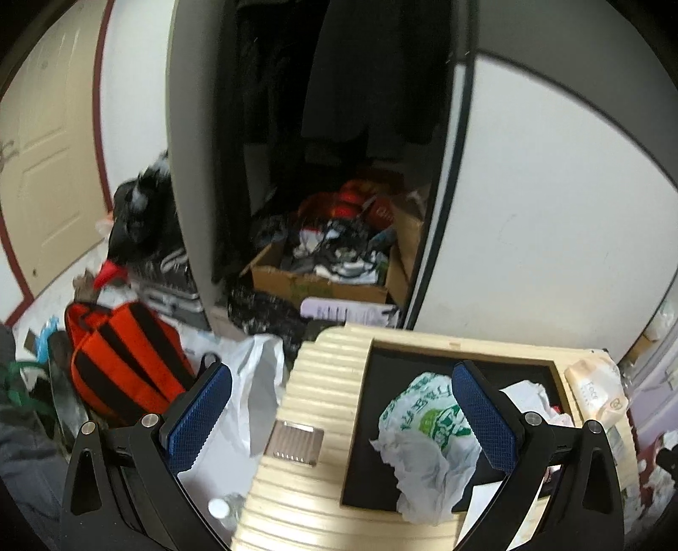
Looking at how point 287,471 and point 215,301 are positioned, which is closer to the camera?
point 287,471

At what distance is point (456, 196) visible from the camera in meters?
0.34

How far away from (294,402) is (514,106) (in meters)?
0.50

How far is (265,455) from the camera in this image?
243 millimetres

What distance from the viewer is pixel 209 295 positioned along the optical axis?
63.7cm

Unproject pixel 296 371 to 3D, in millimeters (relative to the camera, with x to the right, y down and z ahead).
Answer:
(-62, 118, 342)

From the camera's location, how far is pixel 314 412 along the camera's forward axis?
0.29m

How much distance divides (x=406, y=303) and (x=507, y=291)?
216mm

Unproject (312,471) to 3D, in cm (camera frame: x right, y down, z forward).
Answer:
(-3.2, 20.2, 23.1)

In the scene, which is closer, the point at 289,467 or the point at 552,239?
the point at 289,467

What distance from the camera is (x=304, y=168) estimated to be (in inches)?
29.88

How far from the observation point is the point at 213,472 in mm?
402

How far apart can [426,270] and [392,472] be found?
32.4 centimetres

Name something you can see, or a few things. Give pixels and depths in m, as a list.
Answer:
- black tray [381,373]: 0.334 m
- orange striped bag [123,360]: 0.313 m

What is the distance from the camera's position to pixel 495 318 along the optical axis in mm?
430

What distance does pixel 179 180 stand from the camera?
0.43 metres

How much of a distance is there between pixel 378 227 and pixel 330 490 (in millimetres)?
655

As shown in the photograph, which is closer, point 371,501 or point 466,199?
point 371,501
